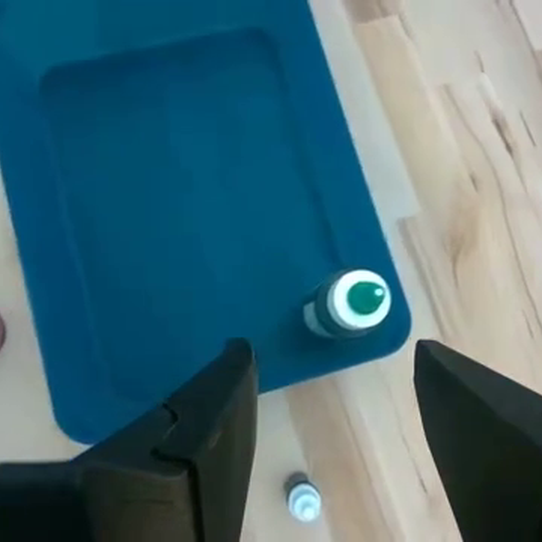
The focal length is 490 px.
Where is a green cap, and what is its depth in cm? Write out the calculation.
Location: (368, 292)
Opposite edges: (353, 309), (378, 284)
Size in pixels = √((378 - 353)² + (309 - 284)²) = 35 px
True size ≈ 1.7 cm
Distance from the camera = focal length · true size / size in pixels = 490 · 1.7 / 35 = 23.8 cm
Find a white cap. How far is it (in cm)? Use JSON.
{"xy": [304, 496], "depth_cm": 27.1}
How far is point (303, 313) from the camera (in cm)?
29.6
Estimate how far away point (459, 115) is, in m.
0.358
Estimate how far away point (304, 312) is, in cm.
29.5
